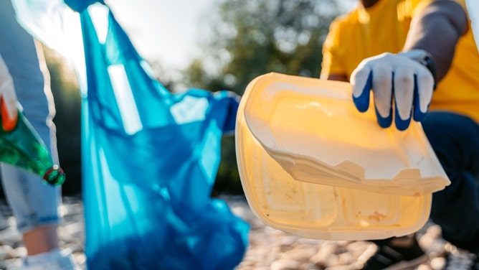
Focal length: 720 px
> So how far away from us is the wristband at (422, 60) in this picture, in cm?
The z-distance from the camera to the wristband at (422, 60) is 99.9 cm.
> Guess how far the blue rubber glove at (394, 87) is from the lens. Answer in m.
In camera coordinates, the blue rubber glove at (394, 87) has a depth of 0.884 m.
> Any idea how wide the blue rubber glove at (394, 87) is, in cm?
The blue rubber glove at (394, 87) measures 10.2 cm across.
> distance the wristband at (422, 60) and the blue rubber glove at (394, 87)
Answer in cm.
From the wristband at (422, 60) to the blue rubber glove at (394, 87) it is 13.9 cm.
